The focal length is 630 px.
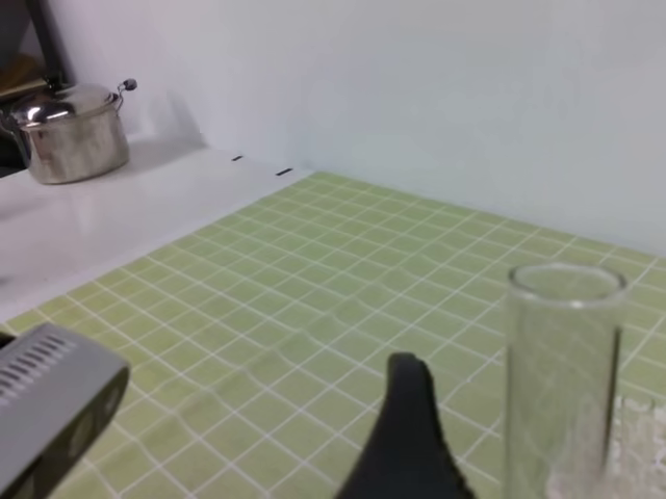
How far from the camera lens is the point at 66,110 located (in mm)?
1169

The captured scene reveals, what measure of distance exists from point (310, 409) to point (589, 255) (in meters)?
0.379

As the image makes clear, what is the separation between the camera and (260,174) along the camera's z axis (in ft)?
3.610

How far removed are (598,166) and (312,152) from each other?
479 mm

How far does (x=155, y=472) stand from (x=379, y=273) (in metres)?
0.345

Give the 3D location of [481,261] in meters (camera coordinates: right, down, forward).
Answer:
(0.185, -0.006, 0.739)

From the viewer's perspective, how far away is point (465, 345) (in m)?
0.606

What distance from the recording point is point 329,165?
1.041 meters

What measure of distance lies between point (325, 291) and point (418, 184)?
278 millimetres

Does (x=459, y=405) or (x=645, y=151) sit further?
(x=645, y=151)

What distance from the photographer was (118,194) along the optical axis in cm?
109.9

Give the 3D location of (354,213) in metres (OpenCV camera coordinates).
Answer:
(0.046, -0.076, 0.899)

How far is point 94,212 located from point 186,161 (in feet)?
0.769

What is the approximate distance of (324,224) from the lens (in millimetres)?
885

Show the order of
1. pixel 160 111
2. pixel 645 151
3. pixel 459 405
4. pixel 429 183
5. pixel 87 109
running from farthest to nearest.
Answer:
pixel 160 111
pixel 87 109
pixel 429 183
pixel 645 151
pixel 459 405

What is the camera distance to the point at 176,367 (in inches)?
24.99

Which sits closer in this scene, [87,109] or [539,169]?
[539,169]

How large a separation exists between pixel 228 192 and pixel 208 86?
26.2 cm

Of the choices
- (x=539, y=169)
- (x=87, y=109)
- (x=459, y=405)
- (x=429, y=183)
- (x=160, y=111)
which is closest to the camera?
(x=459, y=405)

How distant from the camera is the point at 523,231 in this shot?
790 millimetres

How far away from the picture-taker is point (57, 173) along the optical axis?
3.924 ft

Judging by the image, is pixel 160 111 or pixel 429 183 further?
pixel 160 111

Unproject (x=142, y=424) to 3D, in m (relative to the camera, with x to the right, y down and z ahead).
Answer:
(-0.160, 0.140, 0.566)
